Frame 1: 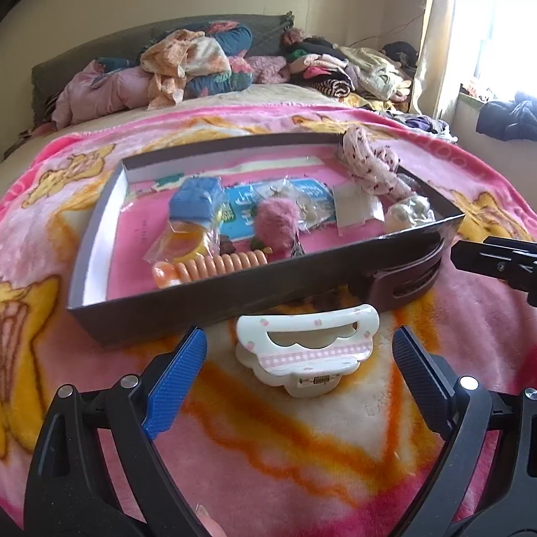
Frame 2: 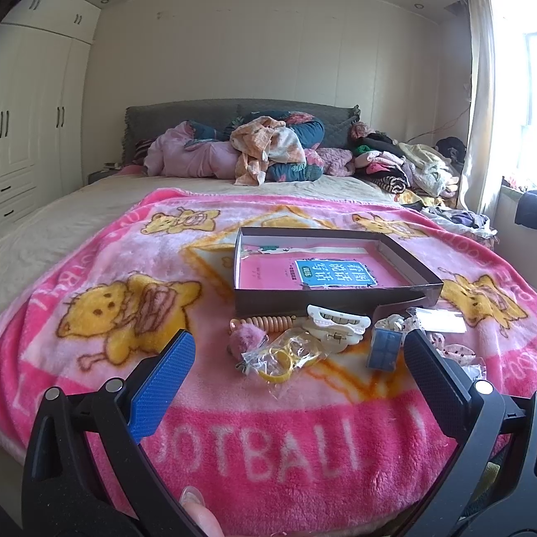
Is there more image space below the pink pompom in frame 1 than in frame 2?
yes

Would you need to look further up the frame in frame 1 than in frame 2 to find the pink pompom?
yes

